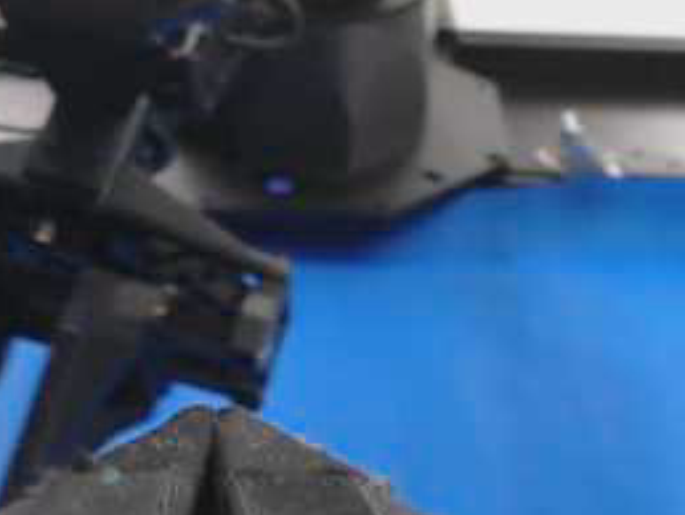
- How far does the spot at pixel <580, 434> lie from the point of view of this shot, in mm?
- The spot at pixel <580, 434> sits about 600mm away.
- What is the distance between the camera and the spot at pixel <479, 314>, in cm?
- The camera is 65.8cm from the spot at pixel <479, 314>.
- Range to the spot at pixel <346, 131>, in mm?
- Roughly 696mm from the viewpoint.
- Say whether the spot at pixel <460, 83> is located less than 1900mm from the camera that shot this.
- Yes.
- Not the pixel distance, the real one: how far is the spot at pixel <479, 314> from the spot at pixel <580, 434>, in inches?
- ~3.0in
